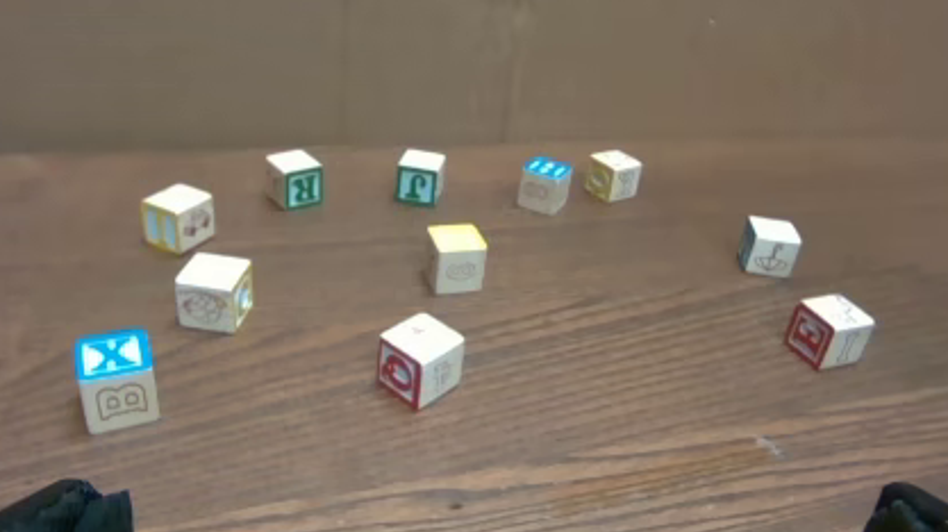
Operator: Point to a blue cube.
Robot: (117, 358)
